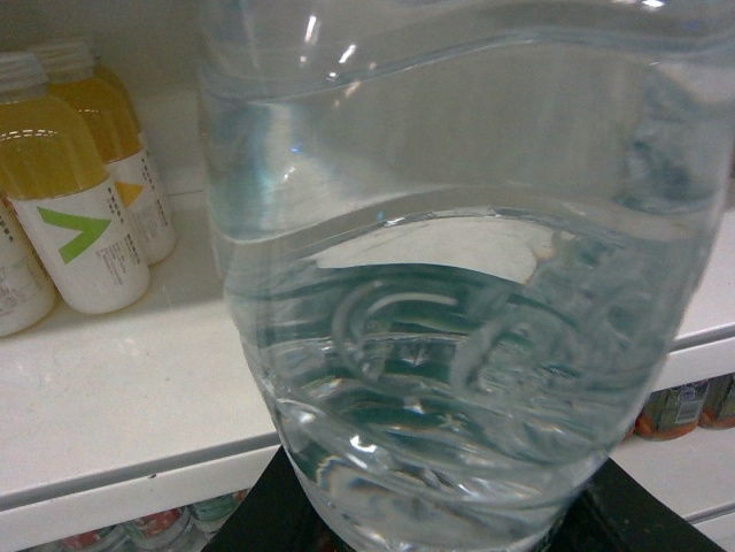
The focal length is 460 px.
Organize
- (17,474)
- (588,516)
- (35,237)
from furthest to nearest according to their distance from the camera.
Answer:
(35,237), (17,474), (588,516)

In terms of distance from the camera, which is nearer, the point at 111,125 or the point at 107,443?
the point at 107,443

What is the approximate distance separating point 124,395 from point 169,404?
0.114 ft

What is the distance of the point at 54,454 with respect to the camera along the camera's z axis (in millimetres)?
262

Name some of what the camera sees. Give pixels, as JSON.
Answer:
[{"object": "clear ribbed plastic water bottle", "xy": [459, 299]}]

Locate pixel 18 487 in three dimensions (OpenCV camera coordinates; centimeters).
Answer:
(-19.3, 11.0, 24.7)

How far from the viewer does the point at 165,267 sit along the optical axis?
1.423 feet

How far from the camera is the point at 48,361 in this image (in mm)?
331

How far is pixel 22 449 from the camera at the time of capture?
0.27 m

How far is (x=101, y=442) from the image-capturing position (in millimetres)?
268

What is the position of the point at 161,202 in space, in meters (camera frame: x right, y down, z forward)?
(-0.195, -0.074, 0.416)

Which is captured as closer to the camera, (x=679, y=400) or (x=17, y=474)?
(x=17, y=474)

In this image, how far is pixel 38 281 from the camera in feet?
1.15

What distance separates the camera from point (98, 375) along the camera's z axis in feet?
1.04

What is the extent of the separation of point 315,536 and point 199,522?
48.0 centimetres

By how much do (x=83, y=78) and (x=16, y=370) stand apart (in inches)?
8.60

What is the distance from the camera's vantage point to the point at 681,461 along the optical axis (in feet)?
1.81

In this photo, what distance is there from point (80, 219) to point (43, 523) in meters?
0.19
